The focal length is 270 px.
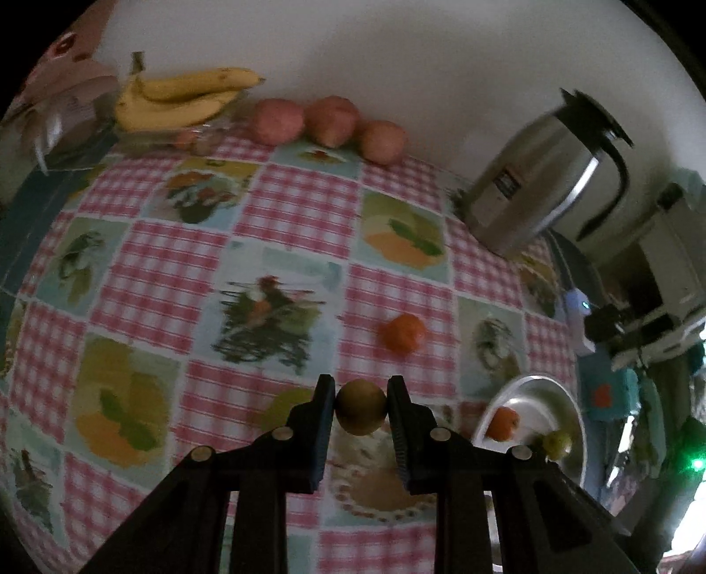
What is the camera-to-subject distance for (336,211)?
11.36 inches

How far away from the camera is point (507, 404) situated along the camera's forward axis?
9.92 inches

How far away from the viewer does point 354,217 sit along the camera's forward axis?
0.957 ft

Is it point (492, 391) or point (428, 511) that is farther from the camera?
point (492, 391)

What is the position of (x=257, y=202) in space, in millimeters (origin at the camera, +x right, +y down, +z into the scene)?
(-109, -117, 263)

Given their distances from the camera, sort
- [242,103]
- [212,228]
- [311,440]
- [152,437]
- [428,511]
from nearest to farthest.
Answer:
[311,440]
[152,437]
[428,511]
[212,228]
[242,103]

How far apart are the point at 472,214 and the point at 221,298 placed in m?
0.336

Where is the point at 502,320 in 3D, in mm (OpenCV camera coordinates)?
(181, 12, 304)

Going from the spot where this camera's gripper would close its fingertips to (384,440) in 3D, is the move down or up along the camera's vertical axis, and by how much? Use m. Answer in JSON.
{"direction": "down", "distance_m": 0.075}

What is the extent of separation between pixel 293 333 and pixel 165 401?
125mm

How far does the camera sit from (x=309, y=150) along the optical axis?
1.079 ft

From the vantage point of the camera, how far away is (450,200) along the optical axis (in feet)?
1.232

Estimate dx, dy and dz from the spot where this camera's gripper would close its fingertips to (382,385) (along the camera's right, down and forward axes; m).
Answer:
(0.022, 0.030, 0.098)

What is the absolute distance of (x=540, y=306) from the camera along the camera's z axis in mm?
344

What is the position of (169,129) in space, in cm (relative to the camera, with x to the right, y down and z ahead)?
(-23.3, -22.3, 21.7)

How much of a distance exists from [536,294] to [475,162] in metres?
0.247

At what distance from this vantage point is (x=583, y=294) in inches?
14.39

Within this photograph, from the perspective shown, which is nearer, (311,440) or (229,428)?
(311,440)

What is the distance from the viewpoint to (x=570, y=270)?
43.5 centimetres

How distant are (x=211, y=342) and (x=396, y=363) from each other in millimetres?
162

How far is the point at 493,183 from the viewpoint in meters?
0.298

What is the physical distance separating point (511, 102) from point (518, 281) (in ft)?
0.964

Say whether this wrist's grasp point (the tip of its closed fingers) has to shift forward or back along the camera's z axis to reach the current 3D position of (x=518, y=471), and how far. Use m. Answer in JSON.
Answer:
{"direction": "back", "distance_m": 0.073}

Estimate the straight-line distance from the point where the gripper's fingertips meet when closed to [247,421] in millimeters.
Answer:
112

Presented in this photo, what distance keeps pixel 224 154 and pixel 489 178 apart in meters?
0.355

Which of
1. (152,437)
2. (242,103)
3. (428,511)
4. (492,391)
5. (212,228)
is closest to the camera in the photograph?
(152,437)

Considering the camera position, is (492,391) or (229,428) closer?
(229,428)
